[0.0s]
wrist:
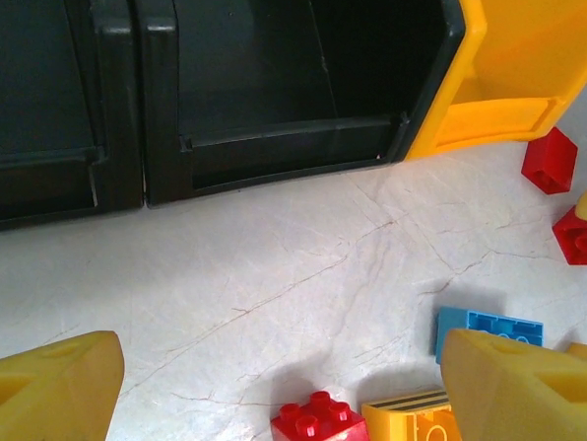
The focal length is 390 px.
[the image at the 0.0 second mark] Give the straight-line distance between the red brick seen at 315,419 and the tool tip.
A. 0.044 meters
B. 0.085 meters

B

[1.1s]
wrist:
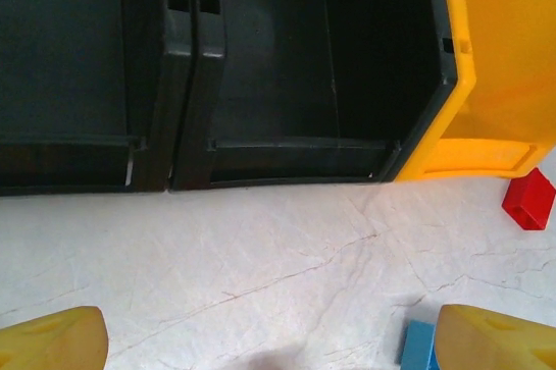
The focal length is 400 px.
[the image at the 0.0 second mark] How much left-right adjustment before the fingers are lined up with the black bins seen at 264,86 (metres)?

Left by 0.007 meters

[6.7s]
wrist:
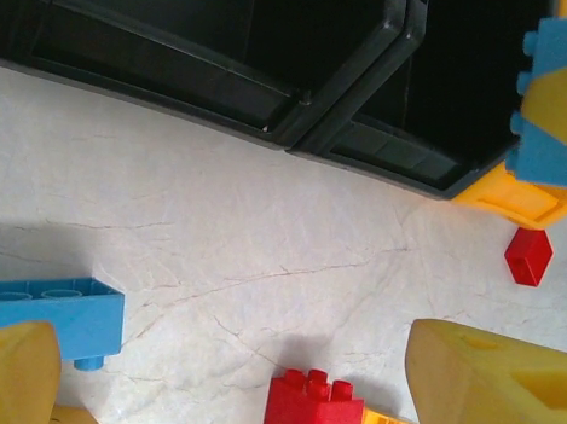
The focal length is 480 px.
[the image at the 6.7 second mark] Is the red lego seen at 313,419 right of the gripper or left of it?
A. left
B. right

B

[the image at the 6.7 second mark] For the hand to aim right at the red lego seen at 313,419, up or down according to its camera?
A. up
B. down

B

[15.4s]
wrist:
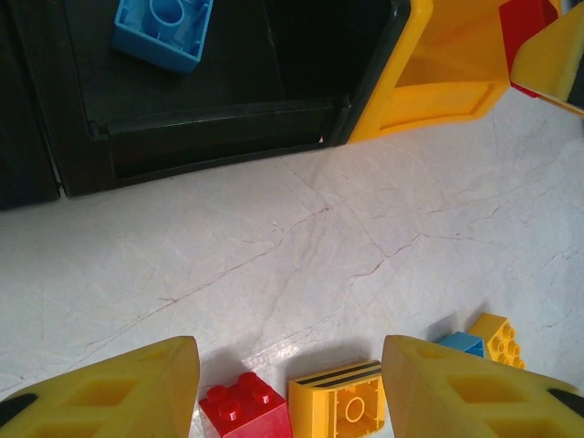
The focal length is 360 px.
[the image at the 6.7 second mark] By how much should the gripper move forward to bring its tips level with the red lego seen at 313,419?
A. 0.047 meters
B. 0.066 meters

B

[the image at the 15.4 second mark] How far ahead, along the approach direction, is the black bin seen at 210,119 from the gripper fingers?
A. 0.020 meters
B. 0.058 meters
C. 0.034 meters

B

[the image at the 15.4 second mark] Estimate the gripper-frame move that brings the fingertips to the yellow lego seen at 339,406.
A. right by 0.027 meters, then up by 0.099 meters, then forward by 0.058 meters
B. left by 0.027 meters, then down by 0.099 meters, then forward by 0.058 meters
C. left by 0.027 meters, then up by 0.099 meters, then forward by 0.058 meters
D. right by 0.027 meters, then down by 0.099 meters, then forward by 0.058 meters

D

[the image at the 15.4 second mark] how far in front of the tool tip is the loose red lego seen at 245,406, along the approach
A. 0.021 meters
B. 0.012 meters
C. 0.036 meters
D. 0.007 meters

C

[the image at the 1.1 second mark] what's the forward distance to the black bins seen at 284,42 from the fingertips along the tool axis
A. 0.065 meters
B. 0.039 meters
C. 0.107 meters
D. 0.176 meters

D

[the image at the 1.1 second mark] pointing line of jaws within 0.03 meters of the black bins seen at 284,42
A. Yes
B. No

B

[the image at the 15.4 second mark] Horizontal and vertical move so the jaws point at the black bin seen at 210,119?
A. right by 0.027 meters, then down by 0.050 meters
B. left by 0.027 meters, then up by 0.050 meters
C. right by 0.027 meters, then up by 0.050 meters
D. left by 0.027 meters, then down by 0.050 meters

B

